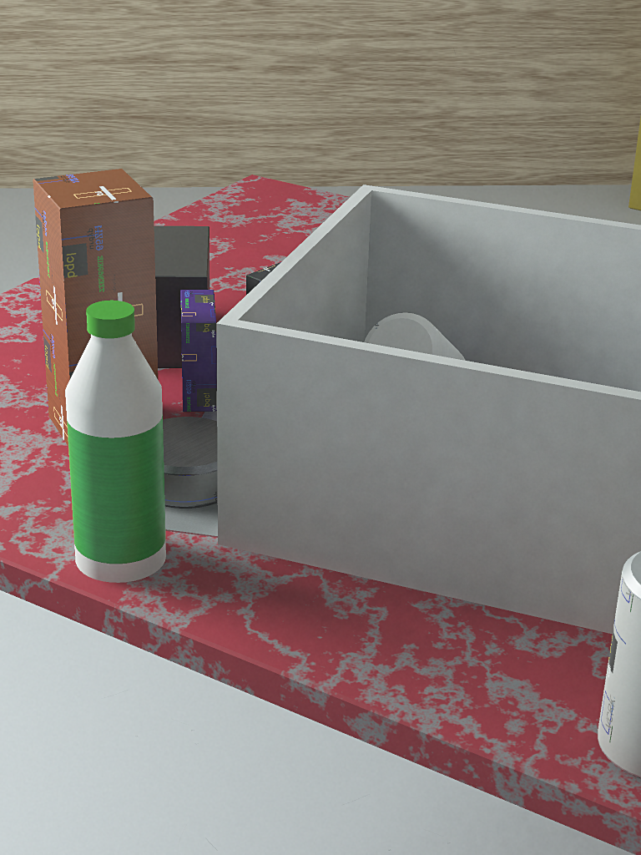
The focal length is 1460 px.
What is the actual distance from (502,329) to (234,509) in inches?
12.36

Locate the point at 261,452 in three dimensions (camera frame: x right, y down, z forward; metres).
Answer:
(-0.039, 0.017, 0.981)

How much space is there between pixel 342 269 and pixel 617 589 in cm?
35.9

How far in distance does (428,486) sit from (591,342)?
0.966ft

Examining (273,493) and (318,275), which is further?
(318,275)

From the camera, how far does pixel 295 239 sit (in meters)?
1.555

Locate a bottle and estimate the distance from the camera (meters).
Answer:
(116, 452), 0.936 meters

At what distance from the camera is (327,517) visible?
38.82 inches

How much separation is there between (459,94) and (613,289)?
2.705 metres

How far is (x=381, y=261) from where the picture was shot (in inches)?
47.69

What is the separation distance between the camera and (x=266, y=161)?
3.783m

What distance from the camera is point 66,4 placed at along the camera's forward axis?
3545 millimetres

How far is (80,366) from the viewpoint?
93.2cm

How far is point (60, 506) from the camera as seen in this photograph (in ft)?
3.502

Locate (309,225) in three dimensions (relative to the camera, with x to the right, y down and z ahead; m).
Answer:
(-0.012, -0.220, 1.594)

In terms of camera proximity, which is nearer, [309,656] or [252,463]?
[309,656]

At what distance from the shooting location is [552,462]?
90.9cm

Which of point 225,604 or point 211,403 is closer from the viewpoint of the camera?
point 225,604
